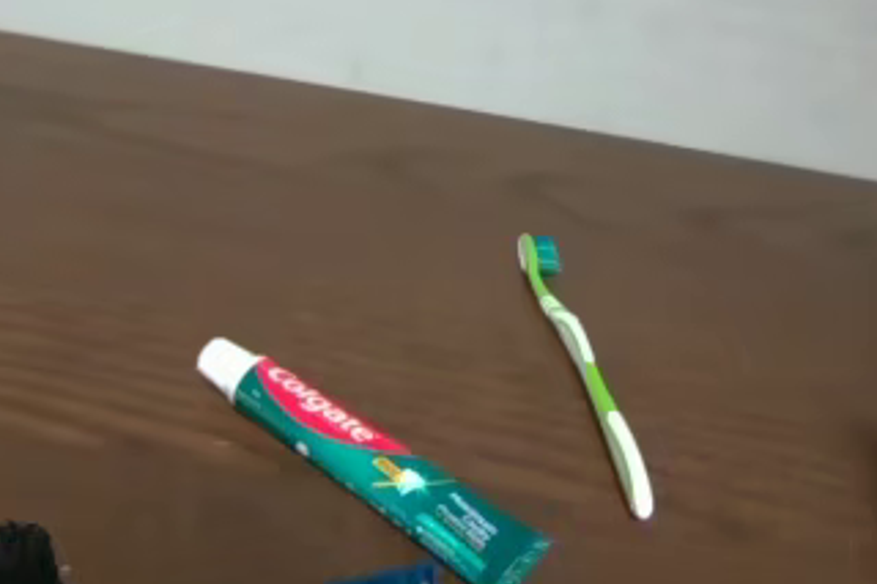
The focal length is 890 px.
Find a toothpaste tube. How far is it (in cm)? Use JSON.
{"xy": [489, 546], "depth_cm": 29.2}
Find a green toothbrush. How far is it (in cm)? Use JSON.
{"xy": [538, 250], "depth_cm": 45.3}
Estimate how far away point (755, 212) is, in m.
0.560
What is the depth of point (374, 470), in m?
0.307
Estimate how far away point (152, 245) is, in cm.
42.4
